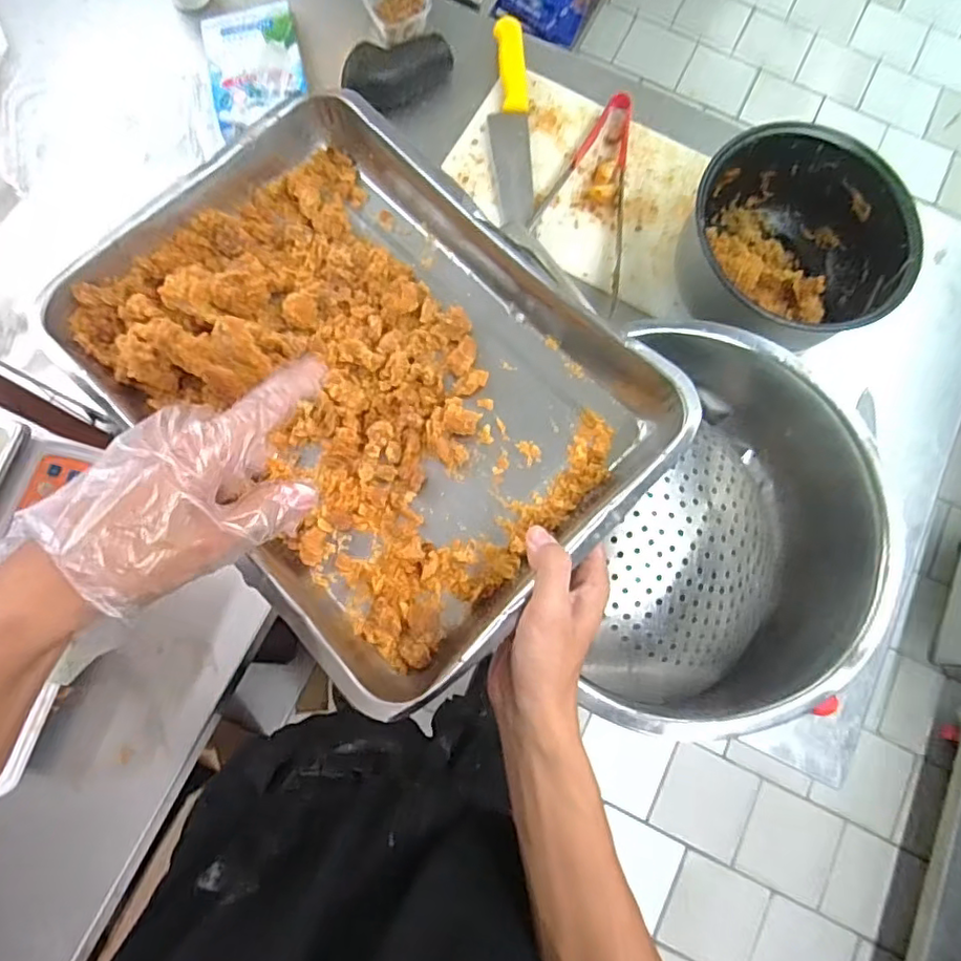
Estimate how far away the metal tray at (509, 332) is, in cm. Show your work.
Opposite edges: (141, 210), (507, 635)
True size ≈ 38.4 cm
Size in pixels = sqrt((507 - 141)^2 + (635 - 210)^2) = 561 px
Focal length ≈ 630 px
Distance = focal length * true size / size in pixels = 630 * 38.4 / 561 = 43.1 cm
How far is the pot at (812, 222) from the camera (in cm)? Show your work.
Opposite edges: (677, 244), (923, 244)
True size ≈ 27.8 cm
Size in pixels = 923 - 677 = 246 px
Distance = focal length * true size / size in pixels = 630 * 27.8 / 246 = 71.2 cm
